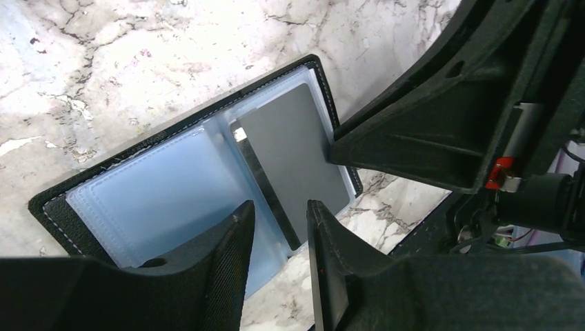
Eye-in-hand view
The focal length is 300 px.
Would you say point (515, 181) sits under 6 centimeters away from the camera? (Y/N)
N

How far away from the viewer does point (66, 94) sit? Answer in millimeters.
121 millimeters

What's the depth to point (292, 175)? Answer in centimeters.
17.8 centimeters

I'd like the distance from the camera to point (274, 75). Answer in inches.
6.8 inches

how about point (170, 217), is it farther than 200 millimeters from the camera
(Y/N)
N

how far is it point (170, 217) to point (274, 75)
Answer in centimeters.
9.5 centimeters

